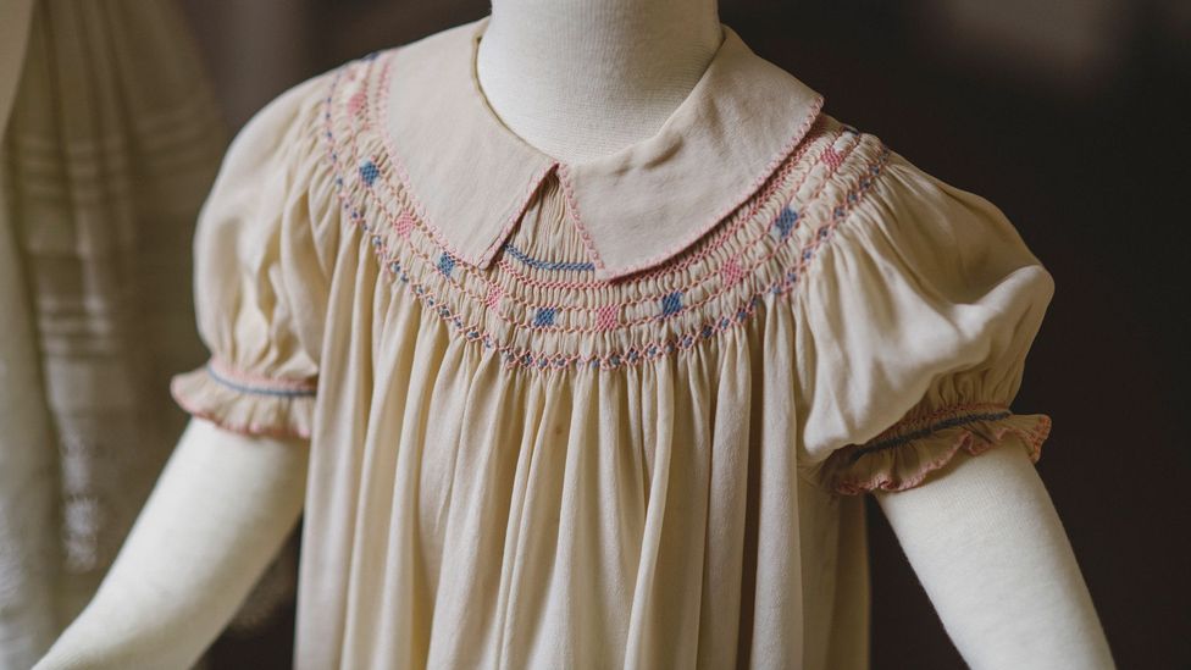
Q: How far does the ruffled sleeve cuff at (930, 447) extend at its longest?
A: approximately 0.076 metres
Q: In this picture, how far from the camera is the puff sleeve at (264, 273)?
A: approximately 0.626 metres
